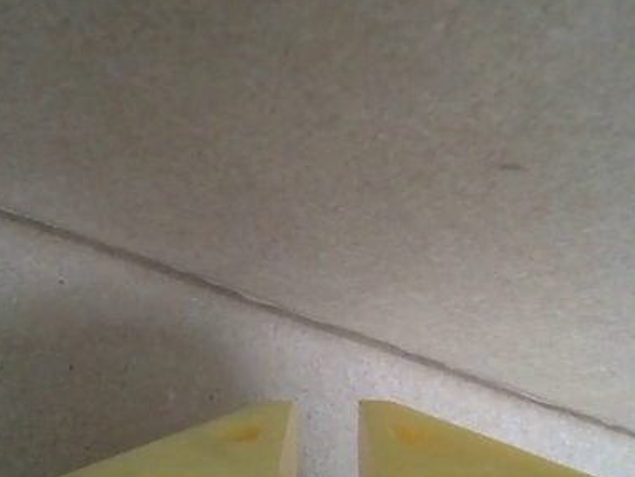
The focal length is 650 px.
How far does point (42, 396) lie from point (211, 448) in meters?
0.03

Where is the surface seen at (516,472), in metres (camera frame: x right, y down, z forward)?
(0.021, 0.025, 0.071)

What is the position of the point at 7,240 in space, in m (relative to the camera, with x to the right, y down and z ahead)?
(-0.045, 0.000, 0.094)

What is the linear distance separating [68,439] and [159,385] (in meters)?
0.01

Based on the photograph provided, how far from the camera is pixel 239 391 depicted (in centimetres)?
10.8

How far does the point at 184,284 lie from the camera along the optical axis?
4.27 inches

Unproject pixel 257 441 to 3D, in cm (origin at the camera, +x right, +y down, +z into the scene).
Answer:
(-0.7, 2.4, 7.8)

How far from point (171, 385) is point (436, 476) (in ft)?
0.15

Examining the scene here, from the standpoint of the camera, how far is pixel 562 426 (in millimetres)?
153

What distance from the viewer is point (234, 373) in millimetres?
108

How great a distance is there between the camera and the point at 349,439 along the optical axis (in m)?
0.12

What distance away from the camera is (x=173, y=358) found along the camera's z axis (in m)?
0.10

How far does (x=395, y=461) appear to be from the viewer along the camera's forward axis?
2.86 inches

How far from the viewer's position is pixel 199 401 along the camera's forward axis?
0.339ft

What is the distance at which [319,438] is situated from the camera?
11.4cm

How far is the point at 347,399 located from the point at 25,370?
0.182 feet
